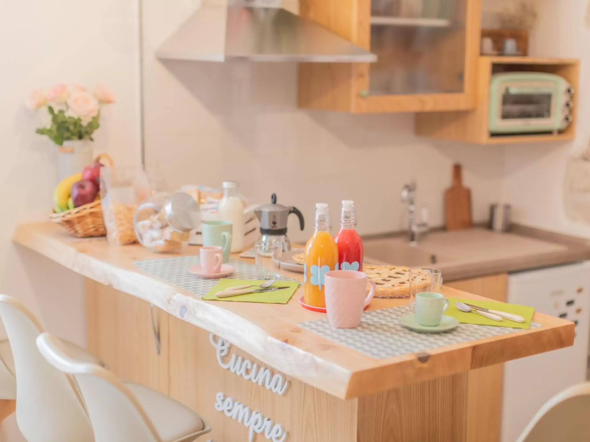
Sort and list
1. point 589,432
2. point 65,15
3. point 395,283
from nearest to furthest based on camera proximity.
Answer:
point 589,432, point 395,283, point 65,15

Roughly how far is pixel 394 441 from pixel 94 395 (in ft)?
2.29

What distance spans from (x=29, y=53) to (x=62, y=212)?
610mm

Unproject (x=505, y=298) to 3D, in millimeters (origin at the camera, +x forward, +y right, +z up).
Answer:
(3203, 849, -313)

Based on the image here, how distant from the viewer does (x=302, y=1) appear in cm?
316

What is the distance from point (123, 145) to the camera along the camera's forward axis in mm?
2996

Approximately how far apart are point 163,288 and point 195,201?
418 millimetres

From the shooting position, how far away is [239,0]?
2808 millimetres

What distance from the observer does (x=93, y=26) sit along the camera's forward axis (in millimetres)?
2860

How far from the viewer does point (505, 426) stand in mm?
3233

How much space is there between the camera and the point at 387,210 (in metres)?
3.63

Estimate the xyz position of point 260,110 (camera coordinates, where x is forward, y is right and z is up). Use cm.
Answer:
(322, -14, 45)

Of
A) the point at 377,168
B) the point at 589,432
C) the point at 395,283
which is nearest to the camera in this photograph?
the point at 589,432

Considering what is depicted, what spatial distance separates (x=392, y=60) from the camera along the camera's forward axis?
10.2 feet

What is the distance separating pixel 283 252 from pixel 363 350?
0.78m

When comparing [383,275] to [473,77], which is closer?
[383,275]

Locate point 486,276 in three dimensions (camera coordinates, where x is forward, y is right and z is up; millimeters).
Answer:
(3133, 758, -218)

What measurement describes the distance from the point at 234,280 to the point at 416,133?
1.79 meters

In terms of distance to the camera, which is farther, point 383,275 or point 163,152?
point 163,152

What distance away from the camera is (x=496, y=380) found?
317cm

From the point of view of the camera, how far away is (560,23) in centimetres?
360

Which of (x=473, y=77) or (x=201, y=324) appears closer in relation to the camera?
(x=201, y=324)

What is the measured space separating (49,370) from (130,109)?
4.62 ft
